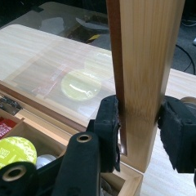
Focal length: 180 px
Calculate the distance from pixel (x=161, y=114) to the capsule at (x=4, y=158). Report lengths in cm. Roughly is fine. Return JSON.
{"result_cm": 17}
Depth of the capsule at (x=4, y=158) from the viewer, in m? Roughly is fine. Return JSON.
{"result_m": 0.19}
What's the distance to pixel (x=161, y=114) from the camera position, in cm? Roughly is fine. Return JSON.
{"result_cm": 9}
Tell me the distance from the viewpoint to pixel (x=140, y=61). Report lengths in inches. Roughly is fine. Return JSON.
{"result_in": 3}
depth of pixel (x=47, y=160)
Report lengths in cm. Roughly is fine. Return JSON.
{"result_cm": 21}
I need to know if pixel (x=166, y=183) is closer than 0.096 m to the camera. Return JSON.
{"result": false}
